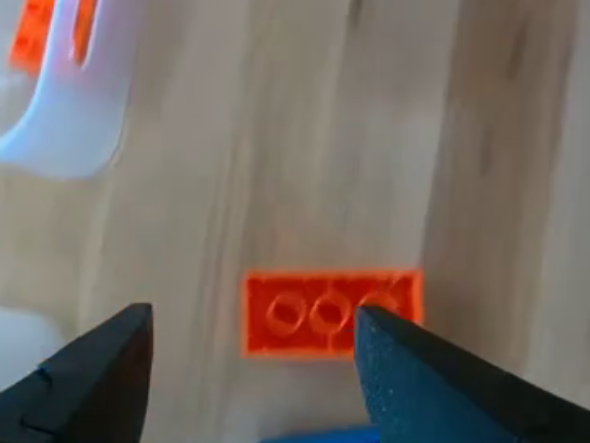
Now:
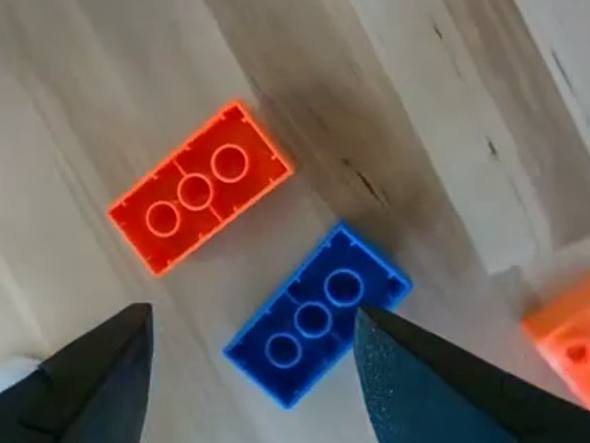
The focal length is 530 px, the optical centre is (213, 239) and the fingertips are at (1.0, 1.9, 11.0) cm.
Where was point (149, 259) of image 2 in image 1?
[249, 336]
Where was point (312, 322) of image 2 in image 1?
out of view
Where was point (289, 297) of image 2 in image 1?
out of view
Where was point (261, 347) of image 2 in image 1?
out of view
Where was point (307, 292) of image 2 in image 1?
out of view
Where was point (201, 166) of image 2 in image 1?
[346, 300]
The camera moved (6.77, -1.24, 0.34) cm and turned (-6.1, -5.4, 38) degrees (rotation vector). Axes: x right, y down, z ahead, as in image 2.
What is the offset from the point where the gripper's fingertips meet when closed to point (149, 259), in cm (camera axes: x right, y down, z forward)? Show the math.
Same point in image 1: (249, 336)
Lens distortion: small
Corrected for the turn = (249, 336) rotated by (6.1, 5.4, -38) degrees = (330, 225)
Shift in x = 330 - 149 = 181 px
Pixels from centre = 330 - 213 = 117 px
Depth = (focal length * move right - pixels from centre * move ahead) / shift = (530 * 6.77 - 117 * 0.34) / 181 = (3588.1 - 39.78) / 181 = 3548.32 / 181 = 19.6 cm
Right of the camera = (x - centre x) * depth / focal length = (149 - 213) * 19.6 / 530 = -2.4 cm
Down from the camera = (y - centre y) * depth / focal length = (259 - 239) * 19.6 / 530 = 0.7 cm
Offset = (right, down, depth) - fingertips = (-2.4, 0.7, 19.6) - (1.0, 1.9, 11.0) = (-3.4, -1.2, 8.6) cm
Between the fingers? no
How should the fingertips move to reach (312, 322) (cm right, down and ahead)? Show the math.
Same point in image 1: out of view, so can't triangulate
Estimated depth ~ 18.7 cm
Right of the camera = (x - centre x) * depth / focal length = (312 - 213) * 18.7 / 530 = 3.5 cm
Down from the camera = (y - centre y) * depth / focal length = (322 - 239) * 18.7 / 530 = 2.9 cm
Offset = (right, down, depth) - fingertips = (3.5, 2.9, 18.7) - (1.0, 1.9, 11.0) = (2.5, 1.0, 7.7) cm
Between the fingers? no
